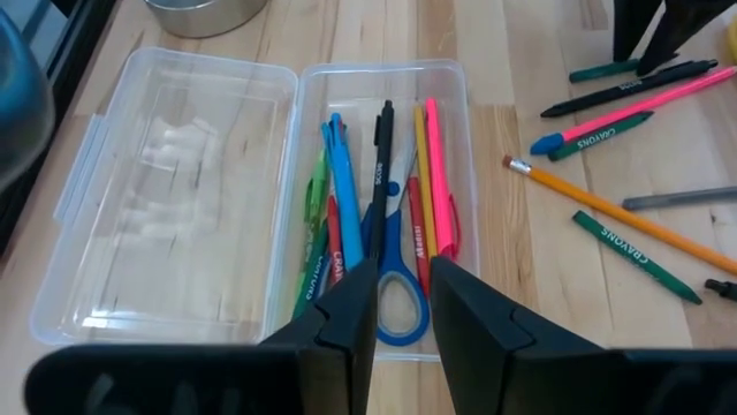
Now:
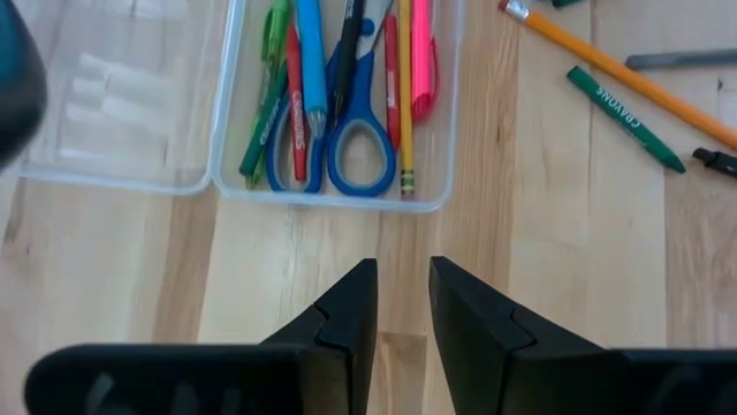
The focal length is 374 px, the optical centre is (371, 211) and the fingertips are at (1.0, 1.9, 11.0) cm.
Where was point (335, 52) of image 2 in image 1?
[368, 212]
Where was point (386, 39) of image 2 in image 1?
[410, 198]
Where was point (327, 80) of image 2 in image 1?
[363, 237]
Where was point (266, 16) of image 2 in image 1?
[307, 185]
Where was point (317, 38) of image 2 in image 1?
[352, 203]
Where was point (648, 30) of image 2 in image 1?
[638, 176]
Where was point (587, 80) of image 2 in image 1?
[591, 222]
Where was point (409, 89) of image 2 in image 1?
[434, 240]
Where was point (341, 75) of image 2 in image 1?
[374, 232]
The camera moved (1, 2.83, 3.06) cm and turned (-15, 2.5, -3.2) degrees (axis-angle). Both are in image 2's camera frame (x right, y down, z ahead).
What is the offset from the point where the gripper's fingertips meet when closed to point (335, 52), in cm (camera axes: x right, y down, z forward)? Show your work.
Same point in image 1: (368, 212)
Lens distortion: small
Without the rotation = (368, 212) rotated by (15, -2.5, 3.2) degrees = (354, 111)
Shift in y = 111 - 52 = 59 px
Pixels from centre = 111 - 211 = -100 px
Depth = (focal length * move down - pixels from centre * move ahead) / shift = (374 * 2.83 - (-100) * 3.06) / 59 = (1058.42 - (-306)) / 59 = 1364.42 / 59 = 23.1 cm
Right of the camera = (x - centre x) * depth / focal length = (335 - 371) * 23.1 / 374 = -2.2 cm
Down from the camera = (y - centre y) * depth / focal length = (52 - 211) * 23.1 / 374 = -9.8 cm
Offset = (right, down, depth) - fingertips = (-2.2, -9.8, 23.1) - (1.0, 1.9, 11.0) = (-3.2, -11.7, 12.1) cm
Would closing now pinch that exact spot? no
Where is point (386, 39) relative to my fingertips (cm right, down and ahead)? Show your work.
Same point in image 1: (410, 198)
Lens distortion: small
Without the rotation = (410, 198) rotated by (15, -2.5, 3.2) degrees = (398, 99)
Shift in y = 99 - 39 = 60 px
Pixels from centre = 99 - 211 = -112 px
Depth = (focal length * move down - pixels from centre * move ahead) / shift = (374 * 2.83 - (-112) * 3.06) / 60 = (1058.42 - (-342.72)) / 60 = 1401.14 / 60 = 23.4 cm
Right of the camera = (x - centre x) * depth / focal length = (386 - 371) * 23.4 / 374 = 0.9 cm
Down from the camera = (y - centre y) * depth / focal length = (39 - 211) * 23.4 / 374 = -10.8 cm
Offset = (right, down, depth) - fingertips = (0.9, -10.8, 23.4) - (1.0, 1.9, 11.0) = (-0.1, -12.7, 12.4) cm
Would closing now pinch that exact spot? no
